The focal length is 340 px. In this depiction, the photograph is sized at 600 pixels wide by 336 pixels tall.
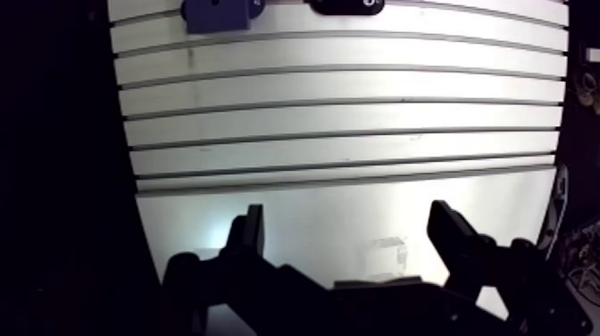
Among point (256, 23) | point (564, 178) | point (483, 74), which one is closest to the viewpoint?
point (256, 23)

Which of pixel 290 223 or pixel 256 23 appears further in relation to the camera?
pixel 290 223

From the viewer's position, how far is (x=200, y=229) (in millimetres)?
557

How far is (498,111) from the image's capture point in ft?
1.652

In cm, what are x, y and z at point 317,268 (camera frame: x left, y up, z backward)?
(-5.4, -17.4, -59.7)

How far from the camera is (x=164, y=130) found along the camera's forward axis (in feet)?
1.645

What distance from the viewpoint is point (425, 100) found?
50.0 cm

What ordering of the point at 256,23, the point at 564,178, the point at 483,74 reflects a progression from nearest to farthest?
the point at 256,23 < the point at 483,74 < the point at 564,178

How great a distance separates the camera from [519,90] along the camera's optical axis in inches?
19.24

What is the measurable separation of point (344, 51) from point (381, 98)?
0.093 m

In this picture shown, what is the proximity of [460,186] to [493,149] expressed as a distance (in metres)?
0.092

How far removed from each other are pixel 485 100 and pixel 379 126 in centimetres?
19.9

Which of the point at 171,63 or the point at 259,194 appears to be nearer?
the point at 171,63

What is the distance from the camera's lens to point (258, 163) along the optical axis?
527 millimetres

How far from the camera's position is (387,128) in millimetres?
513

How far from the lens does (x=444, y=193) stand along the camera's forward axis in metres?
0.549

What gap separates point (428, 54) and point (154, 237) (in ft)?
1.780

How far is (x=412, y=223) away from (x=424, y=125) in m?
0.175

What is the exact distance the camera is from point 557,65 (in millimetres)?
470

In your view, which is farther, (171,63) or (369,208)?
(369,208)

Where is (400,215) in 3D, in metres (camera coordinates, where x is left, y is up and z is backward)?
(-0.194, -0.076, -0.562)

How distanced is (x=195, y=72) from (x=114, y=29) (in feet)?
0.495

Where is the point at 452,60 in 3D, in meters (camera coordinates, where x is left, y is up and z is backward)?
(-0.258, 0.174, -0.471)
